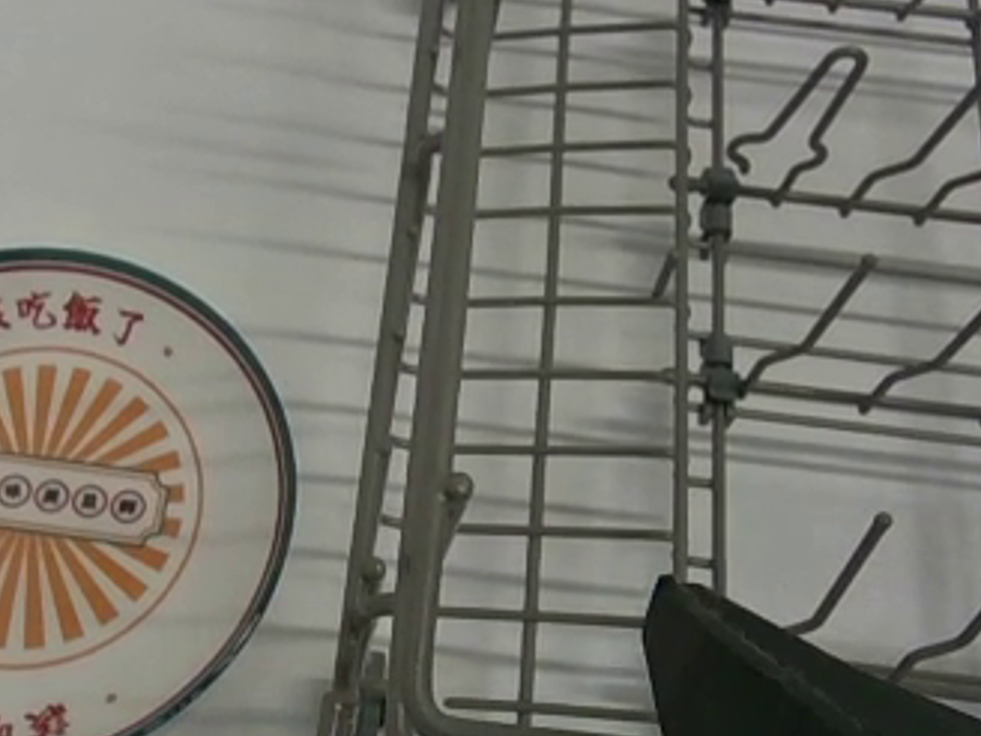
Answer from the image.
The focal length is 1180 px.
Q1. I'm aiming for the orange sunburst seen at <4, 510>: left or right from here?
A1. Left

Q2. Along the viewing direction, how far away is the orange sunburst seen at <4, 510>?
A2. 16.6 in

